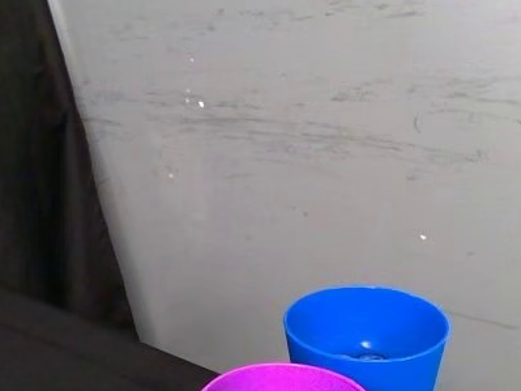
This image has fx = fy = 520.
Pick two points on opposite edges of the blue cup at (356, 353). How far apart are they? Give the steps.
Actual size: about 5.9 cm
Endpoints: (286, 336), (437, 374)
Size in pixels = sqrt((437 - 286)^2 + (374 - 336)^2) = 156 px
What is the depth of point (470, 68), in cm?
49.0
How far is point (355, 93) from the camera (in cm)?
57.3
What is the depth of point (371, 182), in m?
0.605
